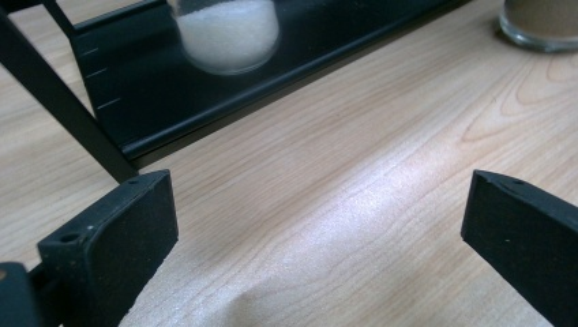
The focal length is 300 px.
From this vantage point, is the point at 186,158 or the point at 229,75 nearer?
the point at 186,158

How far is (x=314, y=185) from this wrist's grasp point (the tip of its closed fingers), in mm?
29

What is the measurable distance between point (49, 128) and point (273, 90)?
0.153 m

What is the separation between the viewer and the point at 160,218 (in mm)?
79

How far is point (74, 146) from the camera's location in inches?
7.11

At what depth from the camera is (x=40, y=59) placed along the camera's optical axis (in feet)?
0.339

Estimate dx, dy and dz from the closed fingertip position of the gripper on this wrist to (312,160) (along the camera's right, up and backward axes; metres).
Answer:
(0.002, 0.008, -0.038)

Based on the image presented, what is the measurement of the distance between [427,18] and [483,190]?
202mm

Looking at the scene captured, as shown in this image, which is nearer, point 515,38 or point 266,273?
point 266,273

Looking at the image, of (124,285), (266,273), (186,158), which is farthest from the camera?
(186,158)

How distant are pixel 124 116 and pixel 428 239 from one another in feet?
0.568

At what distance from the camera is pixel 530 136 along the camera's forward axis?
0.144 m

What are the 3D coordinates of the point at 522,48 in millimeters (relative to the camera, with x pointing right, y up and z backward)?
(154, 75, -192)

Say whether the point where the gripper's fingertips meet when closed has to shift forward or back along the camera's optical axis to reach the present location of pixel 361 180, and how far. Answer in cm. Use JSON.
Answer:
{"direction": "forward", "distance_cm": 2.7}

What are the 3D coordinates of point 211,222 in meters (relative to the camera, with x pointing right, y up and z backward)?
(-0.034, -0.027, -0.134)

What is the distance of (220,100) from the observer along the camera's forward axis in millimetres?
170

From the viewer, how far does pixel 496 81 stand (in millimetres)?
173

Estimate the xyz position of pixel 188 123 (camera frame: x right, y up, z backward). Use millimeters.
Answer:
(-53, 21, -159)

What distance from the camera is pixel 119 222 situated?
0.064m

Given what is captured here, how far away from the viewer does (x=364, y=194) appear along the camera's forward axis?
134 millimetres

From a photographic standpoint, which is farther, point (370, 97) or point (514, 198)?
point (370, 97)

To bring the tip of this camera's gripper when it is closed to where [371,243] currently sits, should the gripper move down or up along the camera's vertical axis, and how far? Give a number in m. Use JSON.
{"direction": "down", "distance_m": 0.026}

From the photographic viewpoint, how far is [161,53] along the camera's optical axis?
217 mm

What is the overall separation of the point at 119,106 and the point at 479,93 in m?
0.214

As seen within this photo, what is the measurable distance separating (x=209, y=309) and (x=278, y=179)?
0.064 metres

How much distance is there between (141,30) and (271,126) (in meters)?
0.165

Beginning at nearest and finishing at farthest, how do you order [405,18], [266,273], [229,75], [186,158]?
[266,273] → [186,158] → [229,75] → [405,18]
